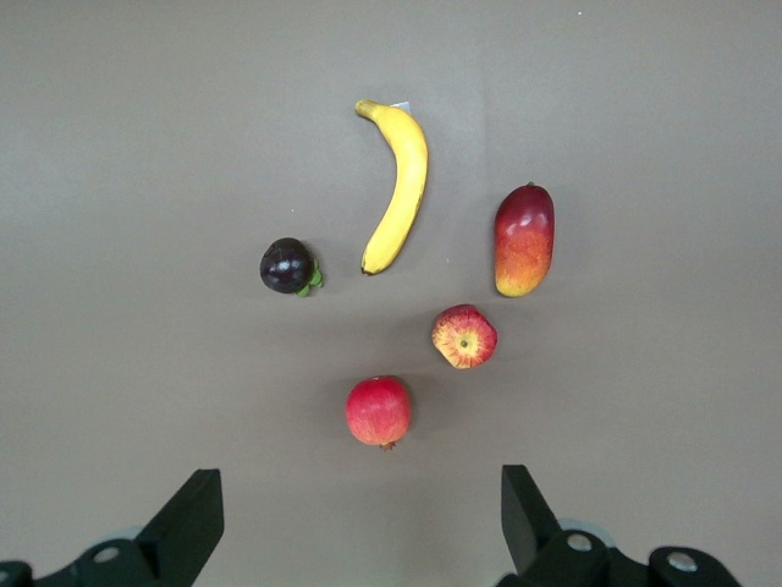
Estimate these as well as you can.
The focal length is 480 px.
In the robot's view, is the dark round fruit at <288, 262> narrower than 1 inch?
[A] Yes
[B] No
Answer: B
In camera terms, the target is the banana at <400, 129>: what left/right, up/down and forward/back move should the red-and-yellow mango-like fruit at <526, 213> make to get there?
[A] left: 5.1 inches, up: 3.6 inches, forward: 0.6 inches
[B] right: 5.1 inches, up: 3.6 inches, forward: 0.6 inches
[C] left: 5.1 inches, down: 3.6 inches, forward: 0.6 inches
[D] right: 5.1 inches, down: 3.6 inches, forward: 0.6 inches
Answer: A
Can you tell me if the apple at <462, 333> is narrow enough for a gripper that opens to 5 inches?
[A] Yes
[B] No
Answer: A
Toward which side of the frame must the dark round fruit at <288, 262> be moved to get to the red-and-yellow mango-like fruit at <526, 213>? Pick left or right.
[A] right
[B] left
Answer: A
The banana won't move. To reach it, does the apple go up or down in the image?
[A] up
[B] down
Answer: A
